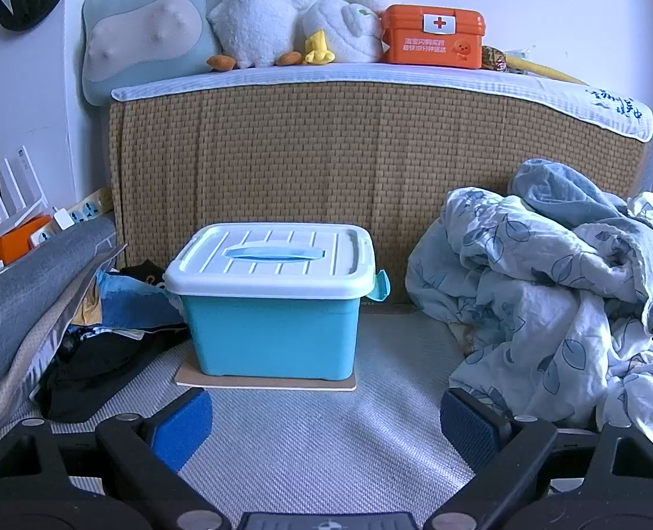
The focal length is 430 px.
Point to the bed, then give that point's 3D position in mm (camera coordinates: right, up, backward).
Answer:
[325,441], at (-1, -200, -460)

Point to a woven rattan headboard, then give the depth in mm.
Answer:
(383, 164), 762 mm

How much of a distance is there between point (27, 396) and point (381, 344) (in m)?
0.533

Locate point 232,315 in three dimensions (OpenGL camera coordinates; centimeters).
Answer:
(-11.6, -6.2, -52.1)

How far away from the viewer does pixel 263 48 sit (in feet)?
2.509

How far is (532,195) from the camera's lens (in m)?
0.579

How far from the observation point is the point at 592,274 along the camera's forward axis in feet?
1.342

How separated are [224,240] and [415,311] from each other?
0.343 metres

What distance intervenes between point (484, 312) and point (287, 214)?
397mm

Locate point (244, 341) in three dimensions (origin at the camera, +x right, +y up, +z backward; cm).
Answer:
(-10.5, -9.7, -54.0)

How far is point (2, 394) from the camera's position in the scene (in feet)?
1.383

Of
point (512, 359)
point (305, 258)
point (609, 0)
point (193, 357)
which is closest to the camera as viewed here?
point (512, 359)

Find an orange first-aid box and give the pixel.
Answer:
[432, 34]

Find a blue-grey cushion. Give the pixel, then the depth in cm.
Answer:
[140, 32], 72.1 cm

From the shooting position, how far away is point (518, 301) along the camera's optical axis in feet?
1.555

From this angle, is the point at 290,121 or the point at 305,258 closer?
the point at 305,258

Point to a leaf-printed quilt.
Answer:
[585, 291]

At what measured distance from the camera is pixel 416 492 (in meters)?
0.377

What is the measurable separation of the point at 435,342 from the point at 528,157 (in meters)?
0.416

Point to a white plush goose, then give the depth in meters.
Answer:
(256, 14), 0.737 meters

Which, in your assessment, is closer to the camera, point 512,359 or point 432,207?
point 512,359

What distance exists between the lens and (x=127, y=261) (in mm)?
825

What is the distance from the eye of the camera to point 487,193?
0.603 metres
